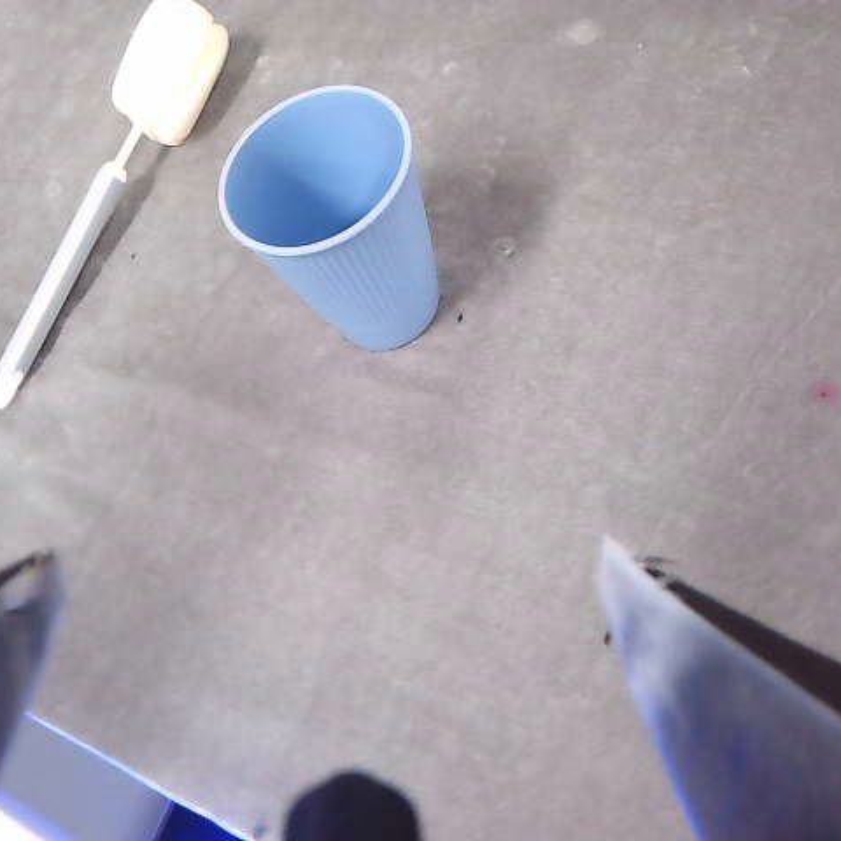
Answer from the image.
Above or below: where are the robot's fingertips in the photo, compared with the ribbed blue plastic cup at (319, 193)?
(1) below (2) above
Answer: (1)
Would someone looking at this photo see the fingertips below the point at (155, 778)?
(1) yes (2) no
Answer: (2)
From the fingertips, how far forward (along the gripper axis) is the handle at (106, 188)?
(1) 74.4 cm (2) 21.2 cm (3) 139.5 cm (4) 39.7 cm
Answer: (4)
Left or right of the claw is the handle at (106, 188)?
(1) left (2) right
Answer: (1)
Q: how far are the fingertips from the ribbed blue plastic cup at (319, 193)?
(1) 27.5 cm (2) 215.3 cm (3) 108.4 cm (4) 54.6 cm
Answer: (1)
